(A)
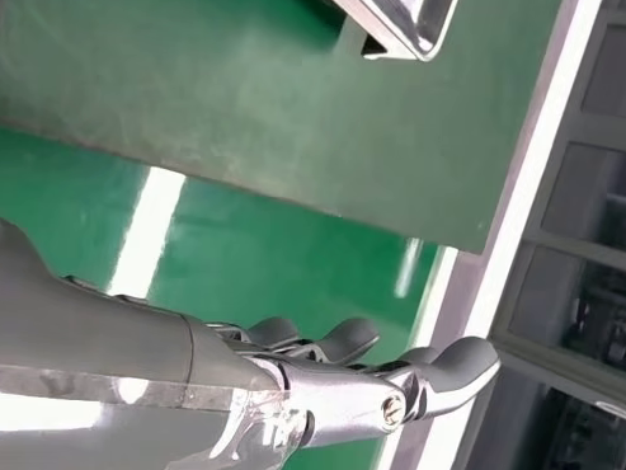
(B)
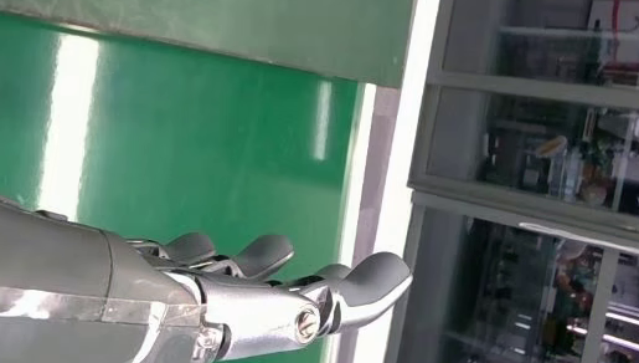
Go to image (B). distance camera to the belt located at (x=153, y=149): 0.43 m
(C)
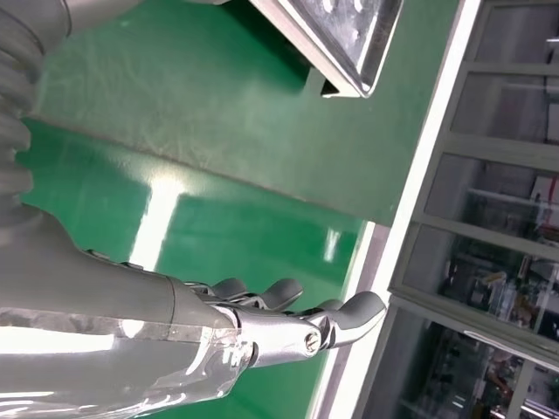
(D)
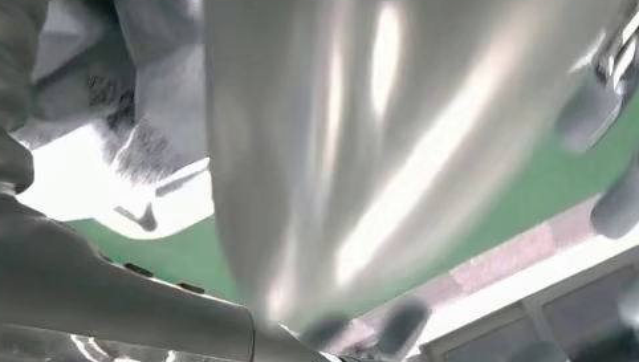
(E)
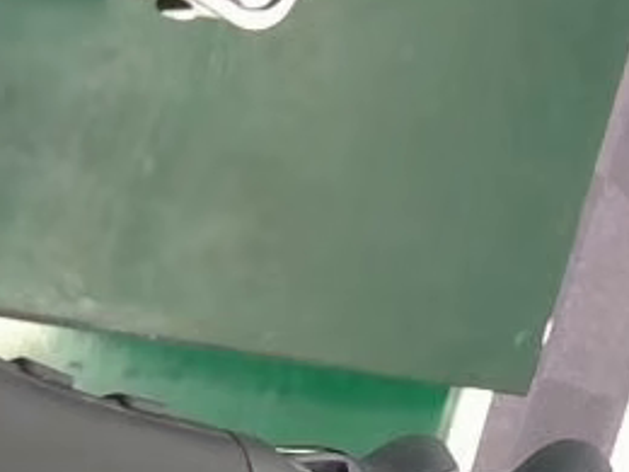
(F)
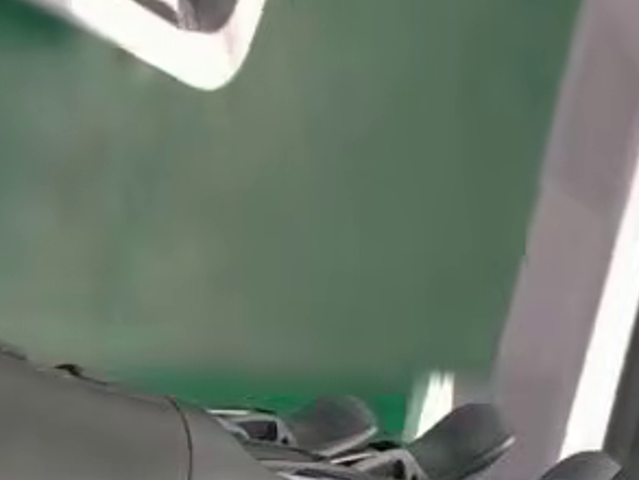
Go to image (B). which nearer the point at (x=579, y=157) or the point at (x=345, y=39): the point at (x=345, y=39)
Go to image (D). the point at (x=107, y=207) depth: 0.32 m
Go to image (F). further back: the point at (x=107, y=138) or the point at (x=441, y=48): the point at (x=441, y=48)
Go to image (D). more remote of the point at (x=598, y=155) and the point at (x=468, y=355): the point at (x=468, y=355)
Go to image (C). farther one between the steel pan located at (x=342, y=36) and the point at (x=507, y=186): the point at (x=507, y=186)
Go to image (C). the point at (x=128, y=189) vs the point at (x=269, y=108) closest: the point at (x=128, y=189)
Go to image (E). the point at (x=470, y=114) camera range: 0.57 m
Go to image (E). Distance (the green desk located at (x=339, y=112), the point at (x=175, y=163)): 0.09 m
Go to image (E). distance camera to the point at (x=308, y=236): 0.50 m
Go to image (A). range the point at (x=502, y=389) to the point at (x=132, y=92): 2.47 m
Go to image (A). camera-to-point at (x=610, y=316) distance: 2.40 m
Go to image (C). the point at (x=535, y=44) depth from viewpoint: 2.48 m
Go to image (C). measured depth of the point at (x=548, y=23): 2.45 m
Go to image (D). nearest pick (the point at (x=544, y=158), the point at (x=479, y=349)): the point at (x=544, y=158)
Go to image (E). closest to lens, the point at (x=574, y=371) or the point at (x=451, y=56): the point at (x=451, y=56)
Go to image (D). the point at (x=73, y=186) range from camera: 0.31 m
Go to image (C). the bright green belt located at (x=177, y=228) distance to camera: 0.39 m
